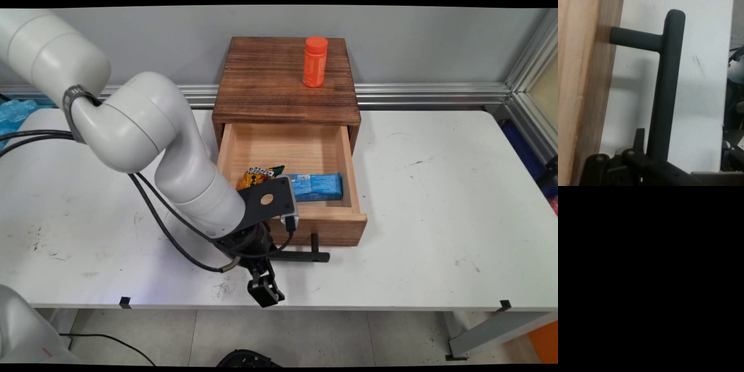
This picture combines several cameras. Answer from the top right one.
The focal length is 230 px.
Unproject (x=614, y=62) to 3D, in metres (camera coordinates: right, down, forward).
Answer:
(-0.039, -0.033, 0.250)

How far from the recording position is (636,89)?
249mm

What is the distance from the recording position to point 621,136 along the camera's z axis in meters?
0.243

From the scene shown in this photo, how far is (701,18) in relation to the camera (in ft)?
0.864

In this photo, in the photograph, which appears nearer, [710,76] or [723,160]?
[710,76]

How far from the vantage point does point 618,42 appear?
0.171 metres

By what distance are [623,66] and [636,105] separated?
0.145 feet

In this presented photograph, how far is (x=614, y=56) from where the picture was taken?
0.244 metres

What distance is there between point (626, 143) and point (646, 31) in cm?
12.2

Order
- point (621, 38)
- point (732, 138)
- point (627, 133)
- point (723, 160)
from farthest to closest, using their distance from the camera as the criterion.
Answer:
point (723, 160) → point (732, 138) → point (627, 133) → point (621, 38)

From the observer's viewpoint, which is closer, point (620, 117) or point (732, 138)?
point (620, 117)

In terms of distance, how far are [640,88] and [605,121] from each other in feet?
0.164

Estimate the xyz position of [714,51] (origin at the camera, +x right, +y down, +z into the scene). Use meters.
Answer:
(0.071, -0.047, 0.261)

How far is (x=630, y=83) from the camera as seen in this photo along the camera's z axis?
0.249 metres

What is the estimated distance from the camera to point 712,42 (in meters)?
0.262

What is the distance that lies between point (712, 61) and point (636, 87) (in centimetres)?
9.0

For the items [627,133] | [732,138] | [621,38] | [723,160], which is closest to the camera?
[621,38]

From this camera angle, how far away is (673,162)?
245 millimetres

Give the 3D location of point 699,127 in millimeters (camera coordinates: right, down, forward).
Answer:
(52, 38, 251)

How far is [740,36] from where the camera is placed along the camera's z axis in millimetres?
884

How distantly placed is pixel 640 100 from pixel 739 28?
77.0 cm

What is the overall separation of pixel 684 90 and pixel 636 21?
0.091m
